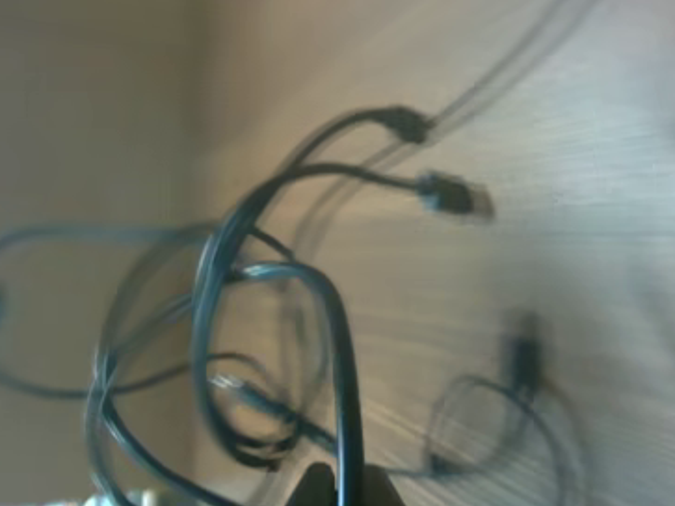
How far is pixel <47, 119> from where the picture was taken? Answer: 33.6 inches.
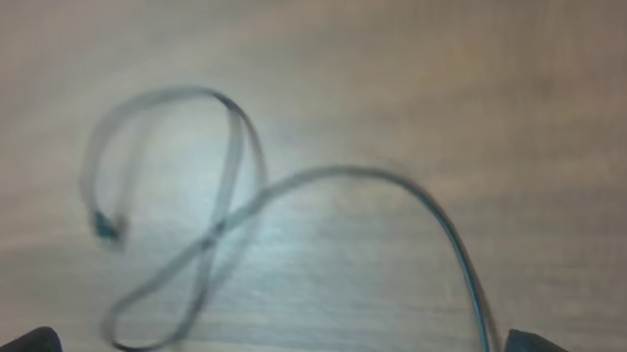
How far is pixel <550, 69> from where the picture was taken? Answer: 9.2 inches.
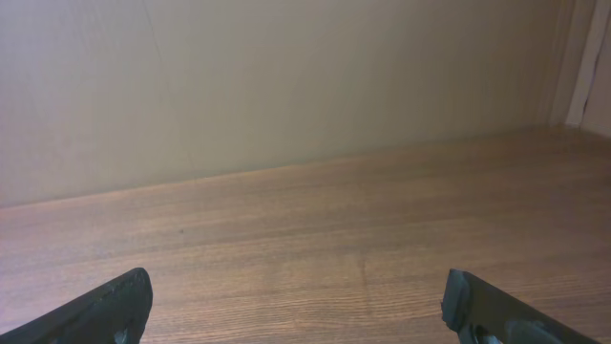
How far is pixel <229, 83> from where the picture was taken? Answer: 22.2 inches.
